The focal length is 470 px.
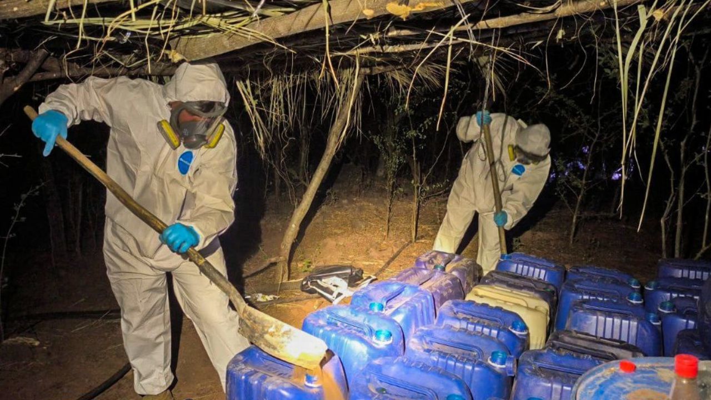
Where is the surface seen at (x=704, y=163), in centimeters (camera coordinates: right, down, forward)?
(371, -39, 499)

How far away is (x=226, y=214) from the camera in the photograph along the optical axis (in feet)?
10.0

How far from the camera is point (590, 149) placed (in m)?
6.57

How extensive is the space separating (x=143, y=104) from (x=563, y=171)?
6221mm

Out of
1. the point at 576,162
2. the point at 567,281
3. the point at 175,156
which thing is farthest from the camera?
the point at 576,162

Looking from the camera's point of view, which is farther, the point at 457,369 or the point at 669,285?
the point at 669,285

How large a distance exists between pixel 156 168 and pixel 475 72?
15.1ft

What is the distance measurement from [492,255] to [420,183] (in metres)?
2.00

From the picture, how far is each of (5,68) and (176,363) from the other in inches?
94.9

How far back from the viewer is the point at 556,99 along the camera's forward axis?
6539mm

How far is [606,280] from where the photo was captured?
3.61m

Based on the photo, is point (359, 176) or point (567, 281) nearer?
point (567, 281)

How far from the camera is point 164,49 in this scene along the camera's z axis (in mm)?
2693

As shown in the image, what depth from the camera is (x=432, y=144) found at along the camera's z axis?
9.80 m

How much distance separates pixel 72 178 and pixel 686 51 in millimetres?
7517

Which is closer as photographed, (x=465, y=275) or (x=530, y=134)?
(x=465, y=275)

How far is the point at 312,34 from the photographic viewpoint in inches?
99.9

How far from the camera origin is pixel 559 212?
29.2ft

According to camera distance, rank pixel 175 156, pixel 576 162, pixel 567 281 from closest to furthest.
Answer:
pixel 175 156
pixel 567 281
pixel 576 162

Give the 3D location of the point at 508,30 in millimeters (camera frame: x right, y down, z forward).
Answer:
(843, -932, 2582)

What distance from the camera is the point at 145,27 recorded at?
2334 millimetres

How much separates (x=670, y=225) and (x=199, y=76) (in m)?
7.79

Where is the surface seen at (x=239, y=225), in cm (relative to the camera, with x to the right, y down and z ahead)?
(-177, 39, 711)
